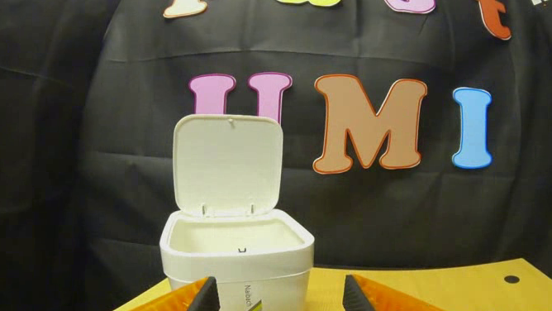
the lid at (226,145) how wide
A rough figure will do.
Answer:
The span of the lid at (226,145) from edge to edge is 7in.
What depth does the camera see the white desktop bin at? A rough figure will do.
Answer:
From the viewpoint of this photo, the white desktop bin is 18in away.
